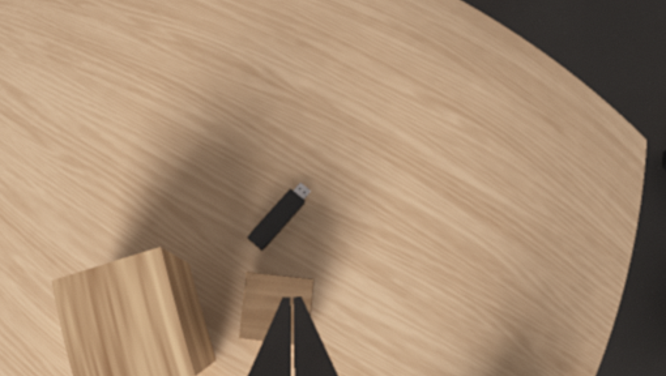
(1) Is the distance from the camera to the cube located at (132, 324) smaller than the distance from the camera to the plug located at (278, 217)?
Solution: yep
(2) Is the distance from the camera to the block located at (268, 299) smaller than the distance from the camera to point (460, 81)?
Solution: yep
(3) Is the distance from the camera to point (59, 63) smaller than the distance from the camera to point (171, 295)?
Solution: nope
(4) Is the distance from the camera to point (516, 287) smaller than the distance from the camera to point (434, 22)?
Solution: yep
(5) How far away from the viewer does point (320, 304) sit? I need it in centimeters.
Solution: 20.9
